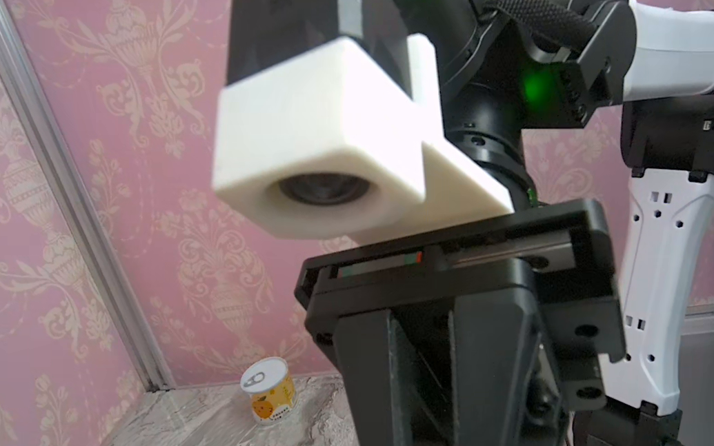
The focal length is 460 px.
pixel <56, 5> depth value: 70.2 centimeters.
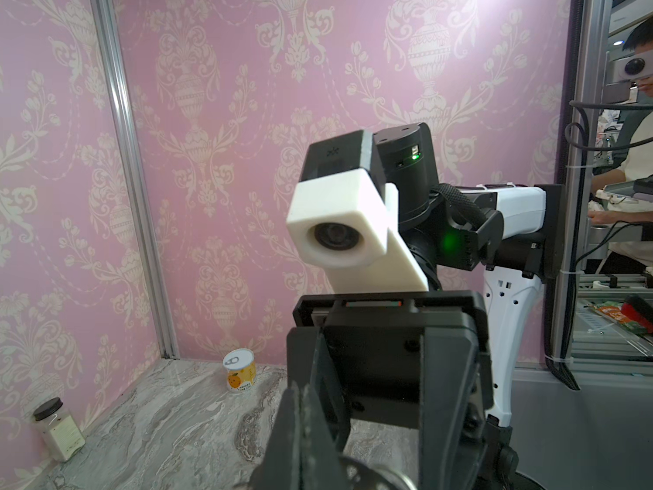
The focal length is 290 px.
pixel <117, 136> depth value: 70.9 centimeters.
